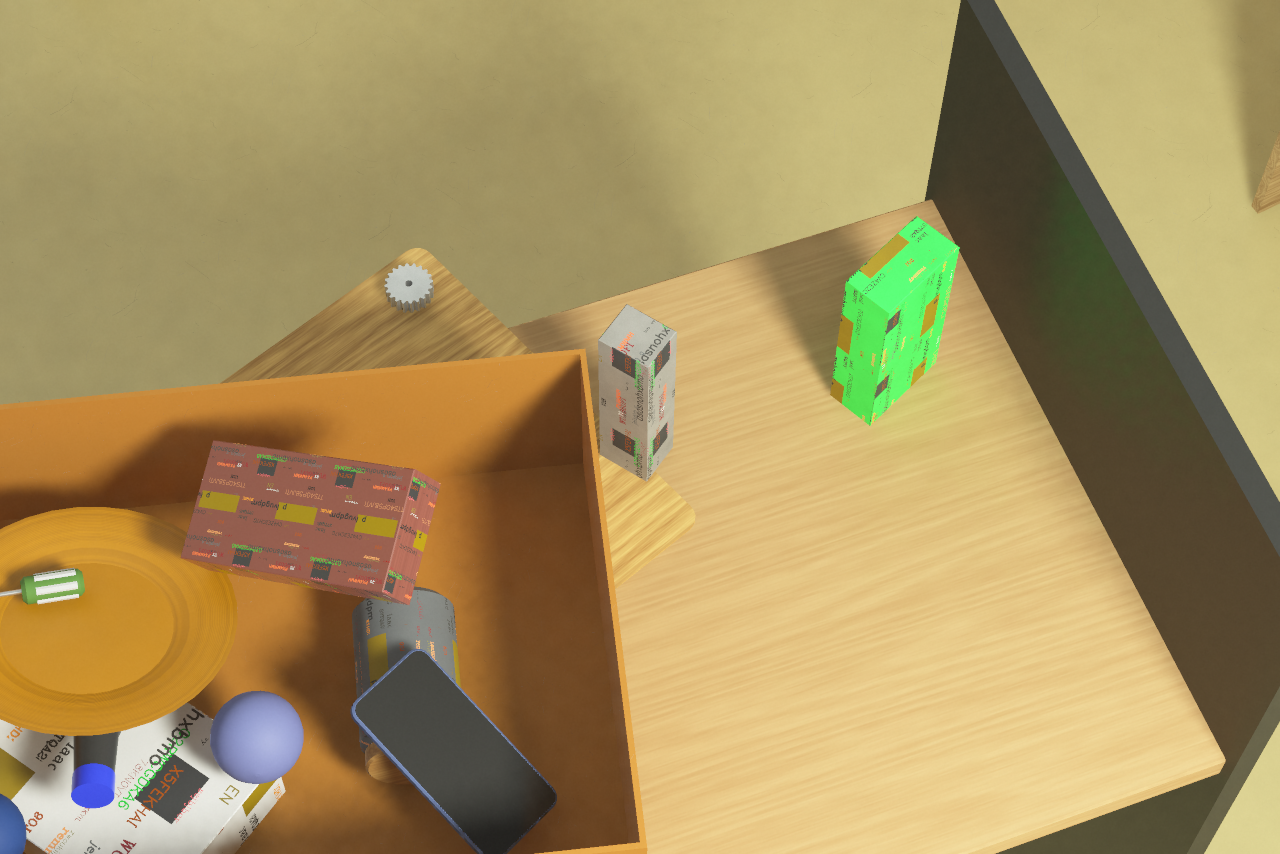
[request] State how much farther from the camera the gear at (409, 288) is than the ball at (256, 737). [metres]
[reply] 0.32 m
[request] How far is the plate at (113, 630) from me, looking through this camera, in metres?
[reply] 1.80 m
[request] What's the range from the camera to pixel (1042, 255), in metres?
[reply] 1.93 m
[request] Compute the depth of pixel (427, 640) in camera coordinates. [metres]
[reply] 1.84 m
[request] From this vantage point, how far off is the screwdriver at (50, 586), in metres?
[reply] 1.79 m
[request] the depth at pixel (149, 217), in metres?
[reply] 3.03 m
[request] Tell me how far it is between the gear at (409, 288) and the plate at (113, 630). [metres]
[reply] 0.43 m
